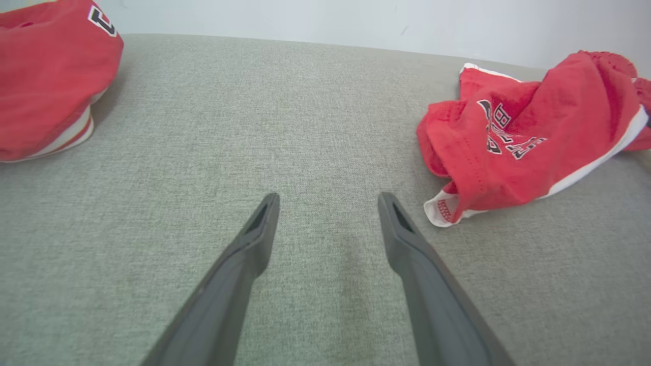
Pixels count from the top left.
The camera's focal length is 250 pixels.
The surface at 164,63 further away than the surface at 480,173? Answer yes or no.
yes
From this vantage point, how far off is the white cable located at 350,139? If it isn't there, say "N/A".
N/A
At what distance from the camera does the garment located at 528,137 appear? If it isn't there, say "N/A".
17.4 cm
